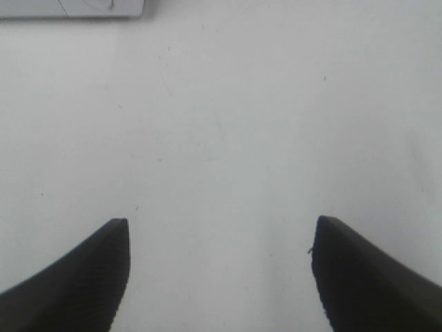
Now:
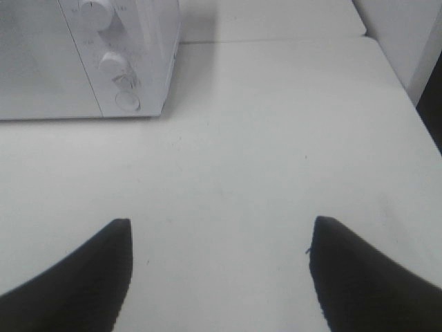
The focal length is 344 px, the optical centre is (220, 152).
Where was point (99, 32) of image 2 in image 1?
out of view
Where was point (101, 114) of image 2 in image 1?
[65, 13]
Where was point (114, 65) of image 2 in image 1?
out of view
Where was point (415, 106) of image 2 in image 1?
out of view
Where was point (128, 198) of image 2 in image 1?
[108, 129]
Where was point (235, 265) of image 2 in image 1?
[235, 216]
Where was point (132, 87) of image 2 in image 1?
out of view
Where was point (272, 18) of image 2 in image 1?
out of view
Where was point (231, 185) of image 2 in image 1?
[232, 116]
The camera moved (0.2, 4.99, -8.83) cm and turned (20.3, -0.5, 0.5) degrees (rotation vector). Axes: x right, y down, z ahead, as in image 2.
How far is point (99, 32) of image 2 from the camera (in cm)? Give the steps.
Same point in image 1: out of view, so can't triangulate
Depth by eye ≈ 43.9 cm
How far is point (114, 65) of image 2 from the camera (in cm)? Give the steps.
Same point in image 1: out of view, so can't triangulate
Depth by eye ≈ 45.5 cm
